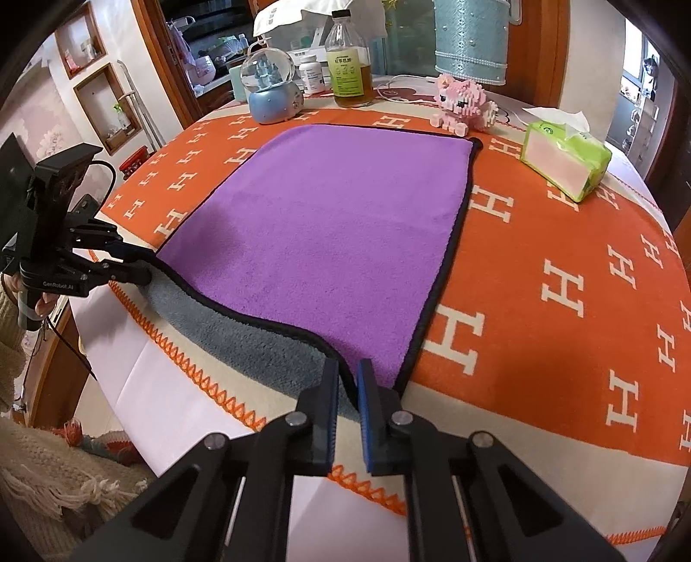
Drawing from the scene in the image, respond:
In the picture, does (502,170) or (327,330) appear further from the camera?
(502,170)

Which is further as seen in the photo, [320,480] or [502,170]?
[502,170]

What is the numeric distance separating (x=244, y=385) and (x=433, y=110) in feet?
1.581

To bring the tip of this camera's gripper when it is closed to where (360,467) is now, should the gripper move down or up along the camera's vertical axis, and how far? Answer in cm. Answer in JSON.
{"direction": "down", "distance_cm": 6.3}

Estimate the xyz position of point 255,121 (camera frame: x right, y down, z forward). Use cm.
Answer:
(-17.3, -33.4, 39.9)

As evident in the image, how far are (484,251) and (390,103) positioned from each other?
37.4 centimetres

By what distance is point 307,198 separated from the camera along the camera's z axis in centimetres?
25.0

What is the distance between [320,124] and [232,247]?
0.256 metres

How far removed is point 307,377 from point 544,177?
13.76 inches

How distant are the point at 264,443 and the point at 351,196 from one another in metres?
0.228

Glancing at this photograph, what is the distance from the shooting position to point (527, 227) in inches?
7.95

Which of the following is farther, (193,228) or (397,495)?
(193,228)

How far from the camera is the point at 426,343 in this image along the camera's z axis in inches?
6.50

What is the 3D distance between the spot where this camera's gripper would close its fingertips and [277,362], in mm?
55

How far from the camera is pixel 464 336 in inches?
6.42

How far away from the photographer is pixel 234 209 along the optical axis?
262mm

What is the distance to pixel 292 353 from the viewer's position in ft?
0.525

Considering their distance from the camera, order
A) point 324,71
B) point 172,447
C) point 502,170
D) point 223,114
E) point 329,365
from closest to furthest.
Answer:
point 329,365 < point 172,447 < point 502,170 < point 324,71 < point 223,114

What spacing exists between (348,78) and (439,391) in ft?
1.523

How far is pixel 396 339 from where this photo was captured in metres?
0.166

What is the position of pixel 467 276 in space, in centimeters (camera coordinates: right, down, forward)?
(9.1, -1.6, 18.5)

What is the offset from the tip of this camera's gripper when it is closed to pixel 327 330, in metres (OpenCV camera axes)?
(-0.014, -0.015, 0.047)

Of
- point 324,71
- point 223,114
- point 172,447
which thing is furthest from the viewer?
point 223,114

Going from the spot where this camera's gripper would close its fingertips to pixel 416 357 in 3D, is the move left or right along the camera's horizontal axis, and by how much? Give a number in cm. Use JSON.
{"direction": "right", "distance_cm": 4.3}

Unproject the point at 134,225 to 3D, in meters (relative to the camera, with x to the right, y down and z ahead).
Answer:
(-0.339, -0.115, 0.310)

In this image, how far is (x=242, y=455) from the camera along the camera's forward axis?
0.210 ft

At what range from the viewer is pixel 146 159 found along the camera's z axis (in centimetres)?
101.3
